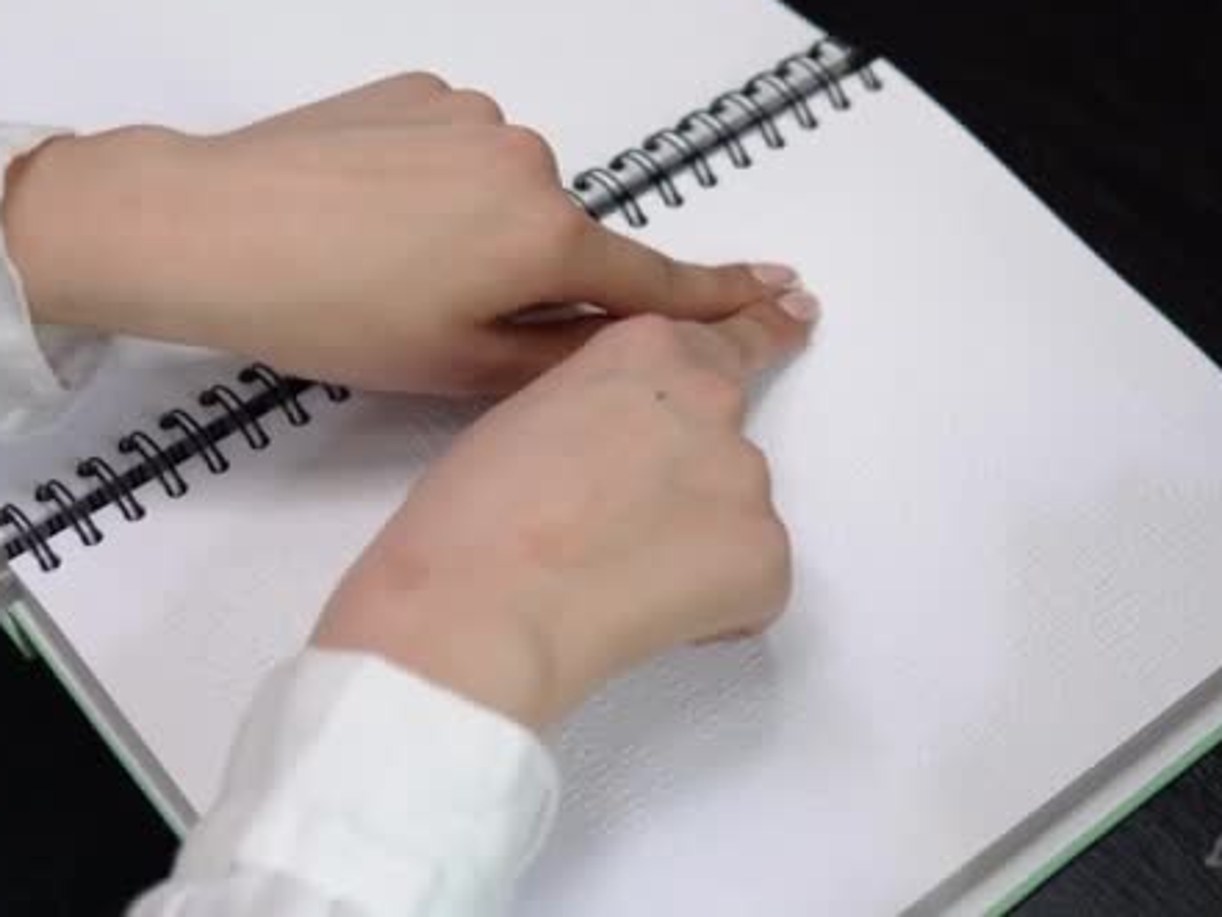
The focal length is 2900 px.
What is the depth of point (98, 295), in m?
0.659
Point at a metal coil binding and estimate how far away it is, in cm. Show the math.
Location: (284, 389)
Opposite edges: (1, 547), (865, 56)
Span in pixels = sqrt((865 - 1)**2 + (547 - 56)**2) = 994 px
Physical span ~ 25.0 cm
Depth = focal length * physical span / span in pixels = 2900 * 25.0 / 994 = 72.9 cm
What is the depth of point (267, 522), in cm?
67.3
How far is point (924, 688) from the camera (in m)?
0.657
